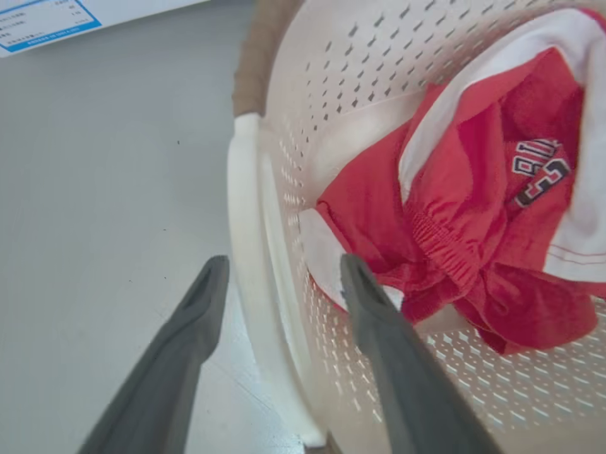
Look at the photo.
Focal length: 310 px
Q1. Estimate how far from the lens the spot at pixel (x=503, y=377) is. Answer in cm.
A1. Around 19.3 cm.

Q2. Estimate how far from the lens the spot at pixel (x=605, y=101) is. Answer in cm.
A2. Around 16.1 cm.

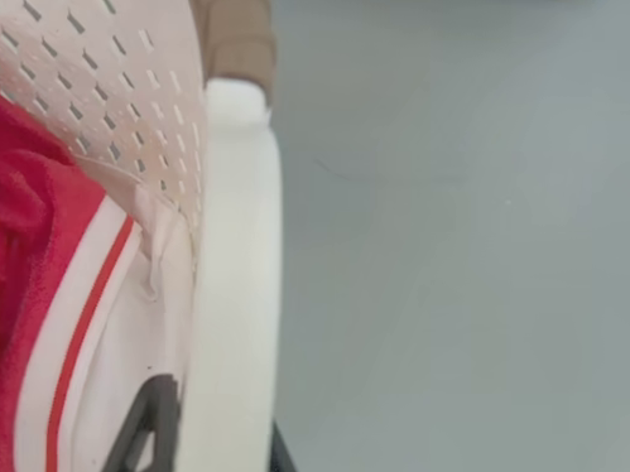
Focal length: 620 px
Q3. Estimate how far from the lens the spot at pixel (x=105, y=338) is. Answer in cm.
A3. Around 17.6 cm.

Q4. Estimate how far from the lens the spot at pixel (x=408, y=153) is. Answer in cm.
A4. Around 25.2 cm.

